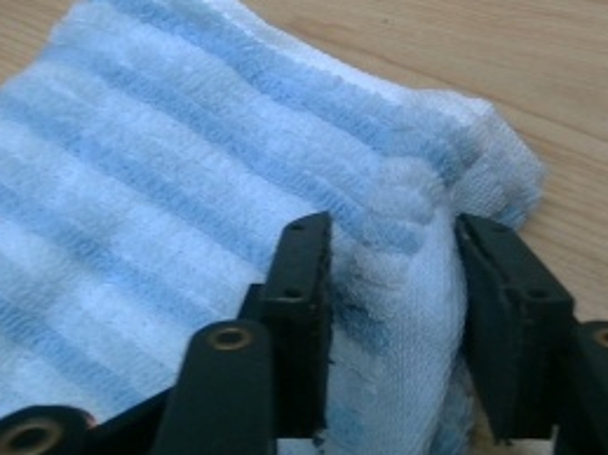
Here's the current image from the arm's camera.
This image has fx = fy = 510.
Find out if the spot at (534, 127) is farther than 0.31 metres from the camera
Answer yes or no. No
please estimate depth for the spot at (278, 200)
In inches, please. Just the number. 4.0
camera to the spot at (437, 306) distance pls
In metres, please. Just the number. 0.079
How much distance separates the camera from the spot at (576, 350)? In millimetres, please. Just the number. 63
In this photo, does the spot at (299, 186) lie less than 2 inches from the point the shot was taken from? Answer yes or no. No
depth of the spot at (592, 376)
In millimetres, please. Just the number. 57
